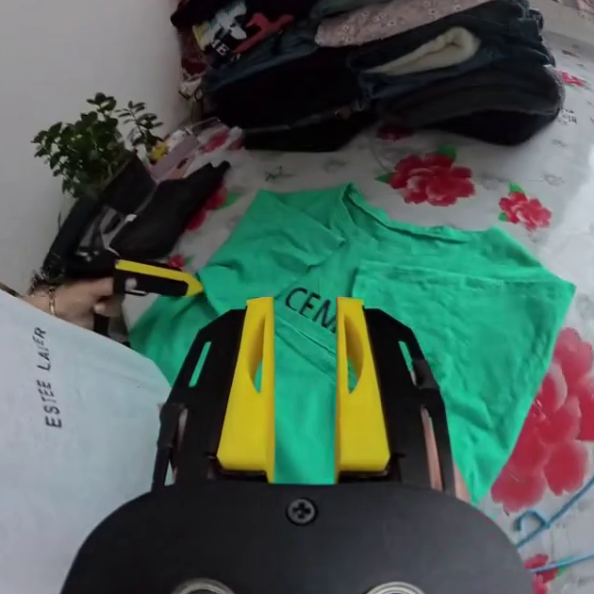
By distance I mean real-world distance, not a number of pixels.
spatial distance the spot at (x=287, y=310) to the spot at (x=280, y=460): 8 inches.
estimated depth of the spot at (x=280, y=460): 10 inches.
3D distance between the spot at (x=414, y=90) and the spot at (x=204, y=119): 39 inches.
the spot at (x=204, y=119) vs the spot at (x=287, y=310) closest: The spot at (x=287, y=310).
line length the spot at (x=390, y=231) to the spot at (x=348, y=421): 14 inches.
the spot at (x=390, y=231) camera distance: 14 inches.
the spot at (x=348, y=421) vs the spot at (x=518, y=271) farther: The spot at (x=518, y=271).
